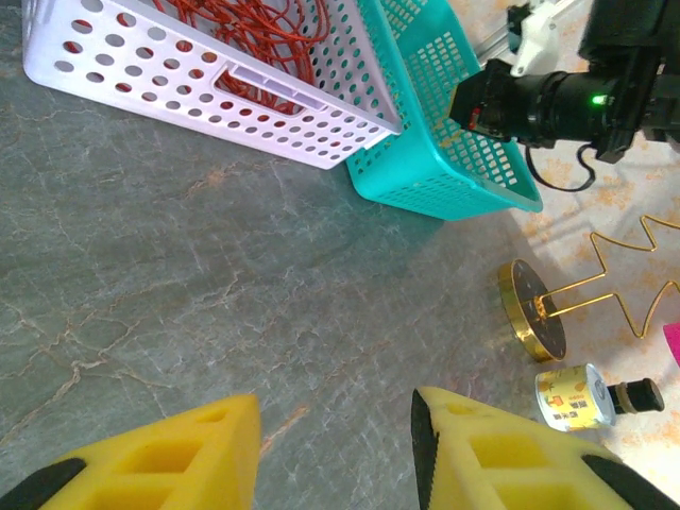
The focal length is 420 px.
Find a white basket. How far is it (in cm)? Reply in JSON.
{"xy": [131, 68], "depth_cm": 22.8}
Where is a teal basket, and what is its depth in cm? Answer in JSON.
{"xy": [436, 170], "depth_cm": 34.1}
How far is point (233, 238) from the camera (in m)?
0.282
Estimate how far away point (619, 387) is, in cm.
53.6
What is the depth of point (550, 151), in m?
0.720
